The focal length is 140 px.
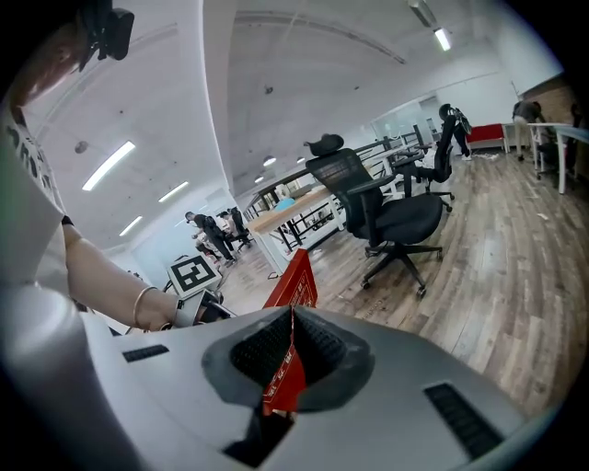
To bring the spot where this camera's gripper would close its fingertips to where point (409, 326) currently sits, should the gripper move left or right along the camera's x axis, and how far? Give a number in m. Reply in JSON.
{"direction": "right", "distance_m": 0.650}

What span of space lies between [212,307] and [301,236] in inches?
80.02

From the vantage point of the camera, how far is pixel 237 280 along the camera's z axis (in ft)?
7.334

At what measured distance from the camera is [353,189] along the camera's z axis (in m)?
0.612

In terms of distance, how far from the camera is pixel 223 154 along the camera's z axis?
7.721ft

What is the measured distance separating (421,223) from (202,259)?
866 mm

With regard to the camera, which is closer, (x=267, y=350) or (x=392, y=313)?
(x=267, y=350)

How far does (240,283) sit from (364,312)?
184.0cm

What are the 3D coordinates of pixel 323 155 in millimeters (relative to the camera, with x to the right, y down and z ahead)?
(234, -643, 964)

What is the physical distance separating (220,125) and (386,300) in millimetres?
2671

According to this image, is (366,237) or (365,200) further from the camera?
(366,237)

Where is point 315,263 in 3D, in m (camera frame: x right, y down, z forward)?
(0.257, 0.281, 1.587)

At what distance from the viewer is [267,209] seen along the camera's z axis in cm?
174.4

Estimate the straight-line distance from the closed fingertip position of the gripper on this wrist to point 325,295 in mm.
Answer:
1106

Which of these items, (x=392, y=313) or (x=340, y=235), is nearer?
(x=392, y=313)

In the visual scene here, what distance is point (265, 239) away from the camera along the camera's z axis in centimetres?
84.0

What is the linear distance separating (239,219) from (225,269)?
56.30 inches

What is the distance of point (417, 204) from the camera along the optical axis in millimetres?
688

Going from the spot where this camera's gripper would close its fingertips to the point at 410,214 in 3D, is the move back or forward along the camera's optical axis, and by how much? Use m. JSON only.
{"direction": "forward", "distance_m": 0.533}

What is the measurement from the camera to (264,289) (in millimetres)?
1627

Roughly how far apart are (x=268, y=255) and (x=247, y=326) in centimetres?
157.5

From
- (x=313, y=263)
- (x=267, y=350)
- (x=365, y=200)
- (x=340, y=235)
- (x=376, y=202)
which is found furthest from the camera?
(x=340, y=235)

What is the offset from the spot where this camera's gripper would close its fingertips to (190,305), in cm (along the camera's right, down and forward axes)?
(-12.4, 3.2, 3.7)

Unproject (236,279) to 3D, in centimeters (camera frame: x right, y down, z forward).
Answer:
(-98.3, 70.0, 229.9)

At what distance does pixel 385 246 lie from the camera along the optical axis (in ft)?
3.320

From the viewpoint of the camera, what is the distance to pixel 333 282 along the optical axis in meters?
1.174

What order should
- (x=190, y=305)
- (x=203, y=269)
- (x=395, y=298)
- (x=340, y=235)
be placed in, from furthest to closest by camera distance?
1. (x=340, y=235)
2. (x=395, y=298)
3. (x=203, y=269)
4. (x=190, y=305)
